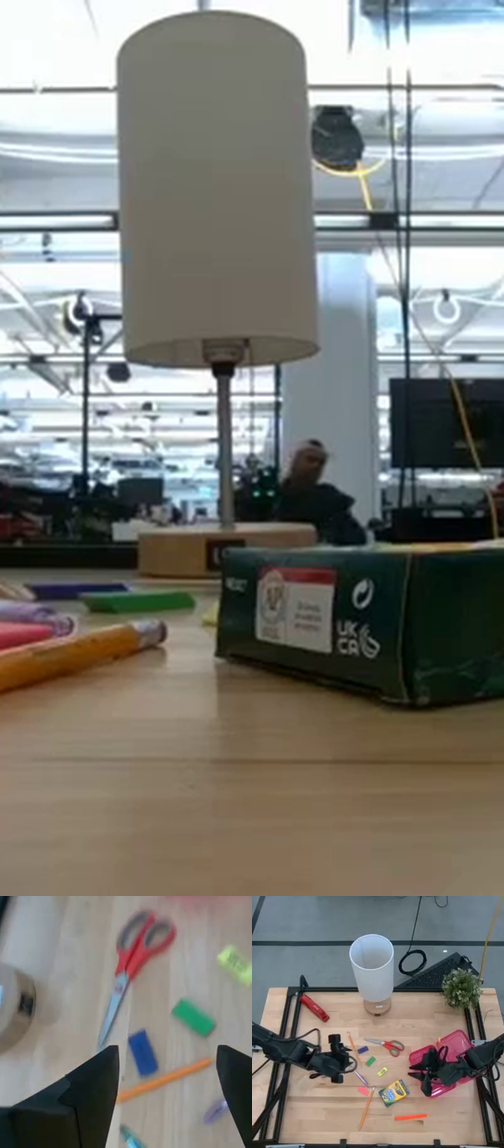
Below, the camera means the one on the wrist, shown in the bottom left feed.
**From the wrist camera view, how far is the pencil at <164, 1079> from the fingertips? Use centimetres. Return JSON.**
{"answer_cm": 14.4}

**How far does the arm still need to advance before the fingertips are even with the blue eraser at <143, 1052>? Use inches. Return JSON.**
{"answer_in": 5.4}

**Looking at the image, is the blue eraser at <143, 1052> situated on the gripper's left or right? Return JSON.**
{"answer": "left"}

